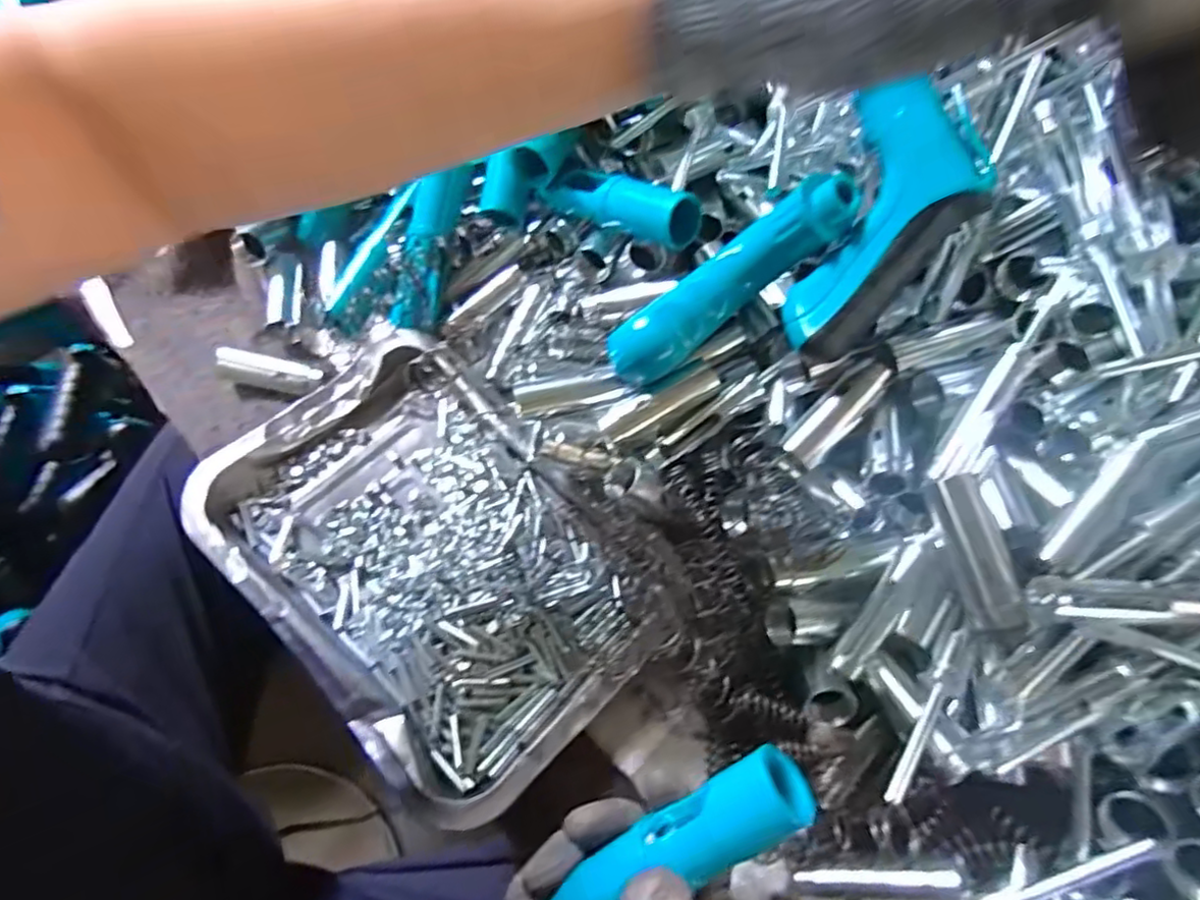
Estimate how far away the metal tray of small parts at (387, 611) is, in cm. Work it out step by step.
Endpoints: (285, 406), (560, 751)
True size ≈ 25.2 cm
Size in pixels = √((560 − 285)² + (751 − 406)²) = 441 px
Focal length ≈ 650 px
Distance = focal length × true size / size in pixels = 650 × 25.2 / 441 = 37.1 cm
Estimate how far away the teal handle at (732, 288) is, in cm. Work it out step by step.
Endpoints: (617, 373), (854, 185)
True size ≈ 16.1 cm
Size in pixels = √((854 − 617)² + (373 − 185)²) = 303 px
Distance = focal length × true size / size in pixels = 650 × 16.1 / 303 = 34.5 cm
